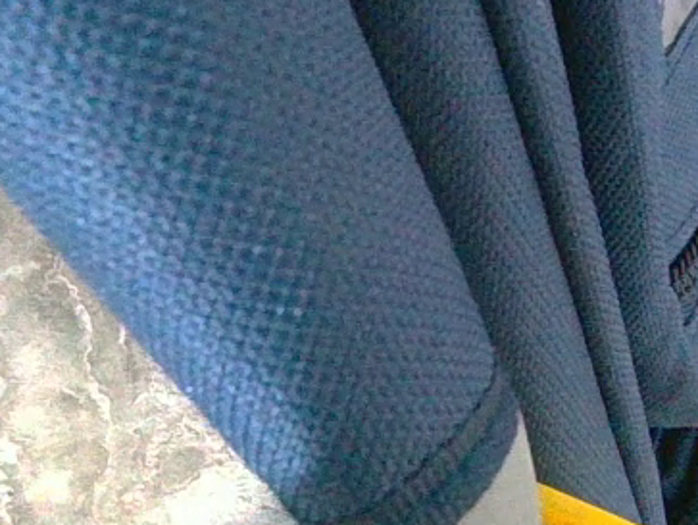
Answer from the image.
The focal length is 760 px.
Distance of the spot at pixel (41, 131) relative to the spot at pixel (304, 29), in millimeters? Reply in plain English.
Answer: The distance from the spot at pixel (304, 29) to the spot at pixel (41, 131) is 18 mm.
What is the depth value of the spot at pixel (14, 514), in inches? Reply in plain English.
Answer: Looking through the camera, the spot at pixel (14, 514) is about 6.9 in away.
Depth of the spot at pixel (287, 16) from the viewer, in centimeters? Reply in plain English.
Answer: The camera sees the spot at pixel (287, 16) at a depth of 5.2 cm.
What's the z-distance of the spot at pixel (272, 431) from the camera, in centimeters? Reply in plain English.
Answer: The spot at pixel (272, 431) is at a depth of 5.4 cm.
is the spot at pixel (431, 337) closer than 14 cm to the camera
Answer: Yes
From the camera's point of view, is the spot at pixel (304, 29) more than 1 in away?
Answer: Yes
